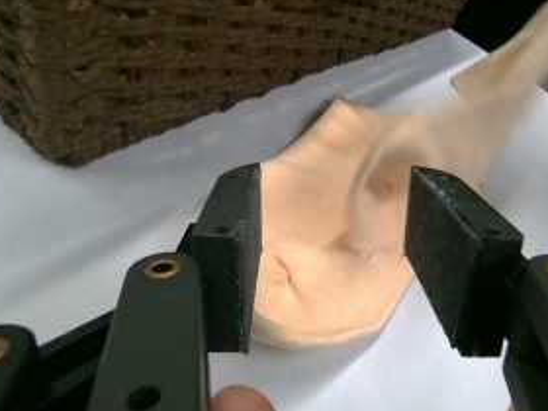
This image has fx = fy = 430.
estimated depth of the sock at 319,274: 0.16 metres.
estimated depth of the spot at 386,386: 0.15 metres.
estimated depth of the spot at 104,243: 0.15 metres.
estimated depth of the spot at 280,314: 0.15 metres.
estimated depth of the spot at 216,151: 0.19 metres.
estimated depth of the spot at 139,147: 0.18 metres.
